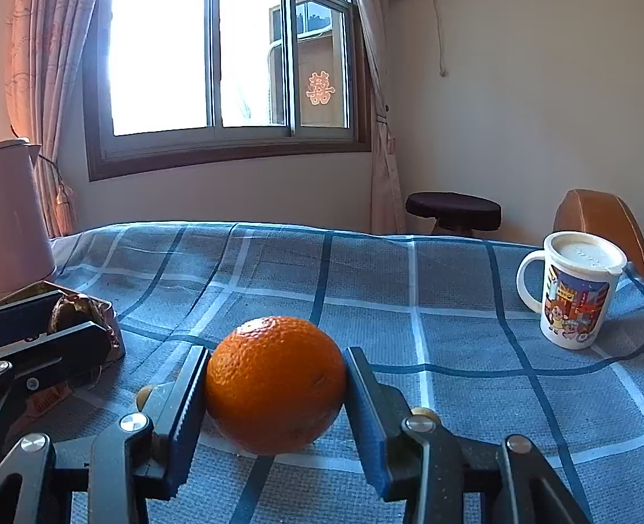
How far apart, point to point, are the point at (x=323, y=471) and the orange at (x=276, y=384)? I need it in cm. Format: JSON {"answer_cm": 12.7}
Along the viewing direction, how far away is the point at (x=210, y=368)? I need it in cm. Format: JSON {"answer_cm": 10.0}
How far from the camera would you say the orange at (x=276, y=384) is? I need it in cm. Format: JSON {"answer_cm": 9.1}
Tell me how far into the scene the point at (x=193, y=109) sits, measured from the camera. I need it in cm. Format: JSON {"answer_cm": 137.8}
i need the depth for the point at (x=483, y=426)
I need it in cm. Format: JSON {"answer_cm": 21.0}
